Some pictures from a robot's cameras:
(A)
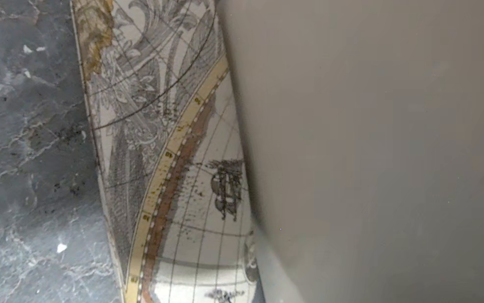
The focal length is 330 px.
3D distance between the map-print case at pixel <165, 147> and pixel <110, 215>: 3.4 cm
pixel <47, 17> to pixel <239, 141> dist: 10.0 cm
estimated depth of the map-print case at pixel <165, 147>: 12.5 cm
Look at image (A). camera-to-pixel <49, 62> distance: 13.3 cm
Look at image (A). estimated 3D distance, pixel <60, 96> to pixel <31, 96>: 1.2 cm
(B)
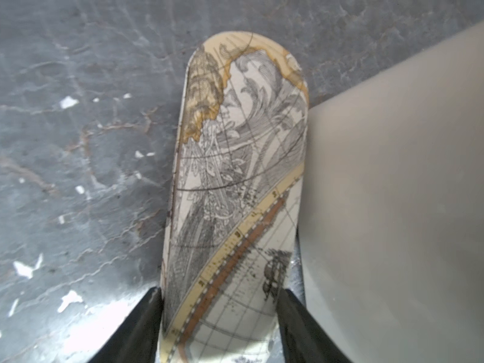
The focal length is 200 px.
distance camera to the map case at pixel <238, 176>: 8.3 cm
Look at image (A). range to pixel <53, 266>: 13.6 cm
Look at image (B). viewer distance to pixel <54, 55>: 8.4 cm
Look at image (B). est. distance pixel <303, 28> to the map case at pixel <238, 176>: 10.6 cm
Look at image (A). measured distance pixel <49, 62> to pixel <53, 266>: 8.6 cm
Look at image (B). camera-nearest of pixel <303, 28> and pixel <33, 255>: Pixel <33, 255>
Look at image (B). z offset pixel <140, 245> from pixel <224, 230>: 2.3 cm
